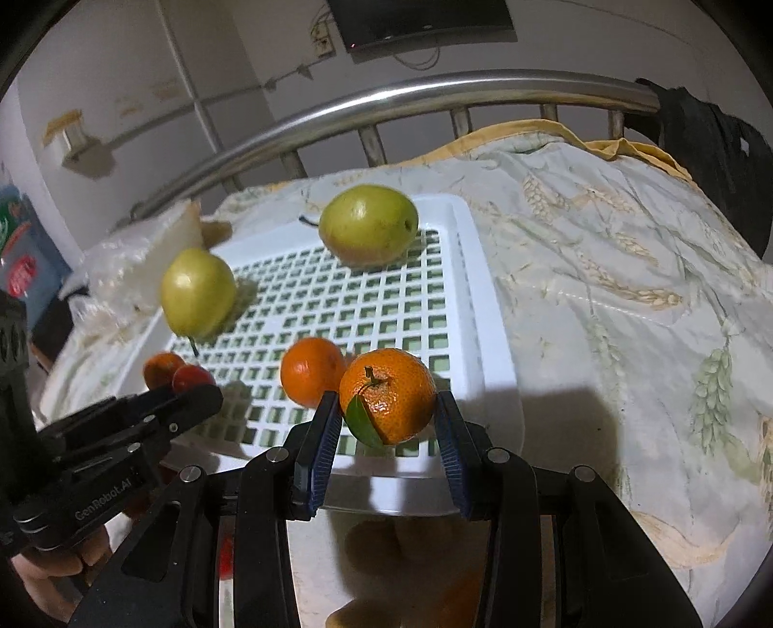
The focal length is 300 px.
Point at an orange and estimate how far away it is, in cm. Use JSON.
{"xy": [401, 404], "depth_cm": 10.4}
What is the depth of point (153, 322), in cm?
24.2
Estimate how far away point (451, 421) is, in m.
0.095
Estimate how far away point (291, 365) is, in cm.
14.0
